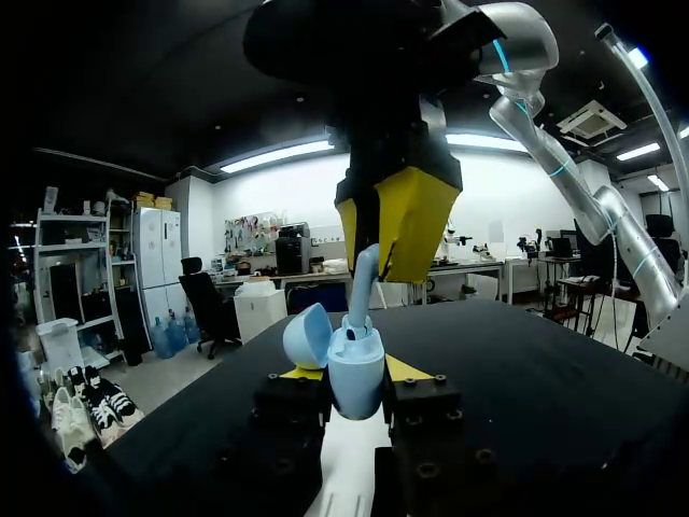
camera range to the surface at (284, 91)	2.24 m.
distance camera to the earbud at (363, 282)	0.08 m.
depth reading for the surface at (435, 295)	2.88 m.
depth to the surface at (380, 298)	3.13 m.
camera depth of the surface at (380, 294)	3.04 m.
depth at the surface at (182, 235)	2.74 m.
range the surface at (369, 455) to the earbud at (363, 282)	0.17 m.
